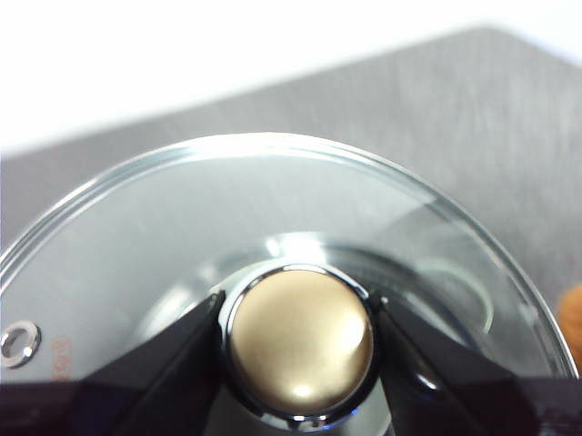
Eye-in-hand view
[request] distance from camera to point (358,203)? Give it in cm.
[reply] Roughly 21.4 centimeters from the viewpoint.
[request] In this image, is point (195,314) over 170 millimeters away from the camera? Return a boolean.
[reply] false
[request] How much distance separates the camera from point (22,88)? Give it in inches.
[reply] About 22.4 inches.
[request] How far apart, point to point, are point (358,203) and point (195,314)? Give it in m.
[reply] It comes to 0.124 meters.
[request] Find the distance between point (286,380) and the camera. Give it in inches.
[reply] Its depth is about 3.8 inches.
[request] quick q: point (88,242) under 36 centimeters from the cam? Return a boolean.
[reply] true
